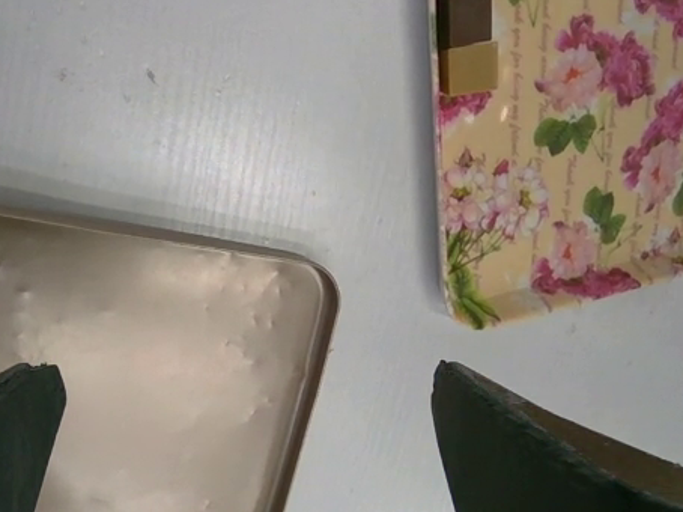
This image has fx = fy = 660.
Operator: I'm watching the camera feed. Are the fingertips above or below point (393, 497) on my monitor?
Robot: Above
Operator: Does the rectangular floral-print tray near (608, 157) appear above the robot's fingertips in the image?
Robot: Yes
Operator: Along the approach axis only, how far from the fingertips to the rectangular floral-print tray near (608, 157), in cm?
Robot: 19.1 centimetres
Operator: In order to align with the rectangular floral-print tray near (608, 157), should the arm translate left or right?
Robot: Right
